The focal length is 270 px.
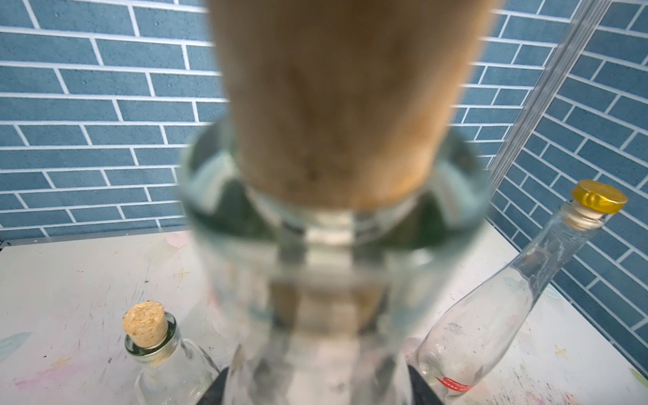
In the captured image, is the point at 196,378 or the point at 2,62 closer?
the point at 196,378

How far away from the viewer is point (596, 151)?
552 mm

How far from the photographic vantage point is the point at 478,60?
0.573 m

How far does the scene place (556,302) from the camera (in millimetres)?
562

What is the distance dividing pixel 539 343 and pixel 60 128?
0.913 meters

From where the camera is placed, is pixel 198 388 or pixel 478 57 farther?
pixel 478 57

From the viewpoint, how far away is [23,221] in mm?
516

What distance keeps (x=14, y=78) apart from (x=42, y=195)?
0.681ft

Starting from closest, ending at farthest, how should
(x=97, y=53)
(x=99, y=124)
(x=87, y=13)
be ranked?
(x=87, y=13) → (x=97, y=53) → (x=99, y=124)

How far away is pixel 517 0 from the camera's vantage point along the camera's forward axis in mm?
519

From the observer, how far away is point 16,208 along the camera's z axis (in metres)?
0.497

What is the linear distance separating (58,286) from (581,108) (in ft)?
3.451

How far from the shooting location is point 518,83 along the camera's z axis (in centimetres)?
62.3

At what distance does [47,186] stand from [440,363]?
0.718m

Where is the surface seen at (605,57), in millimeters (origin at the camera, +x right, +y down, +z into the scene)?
(534, -257, 537)

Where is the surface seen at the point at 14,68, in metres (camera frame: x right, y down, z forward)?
(-0.445, -0.181, 0.382)

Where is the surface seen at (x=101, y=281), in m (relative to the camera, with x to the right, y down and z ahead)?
(-0.399, 0.132, 0.458)

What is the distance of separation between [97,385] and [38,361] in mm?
99

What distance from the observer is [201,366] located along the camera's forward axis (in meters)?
0.207

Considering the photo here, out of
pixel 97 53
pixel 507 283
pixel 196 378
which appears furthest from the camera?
pixel 97 53

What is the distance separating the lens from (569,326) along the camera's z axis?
52.2cm

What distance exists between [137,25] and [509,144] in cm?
81.6
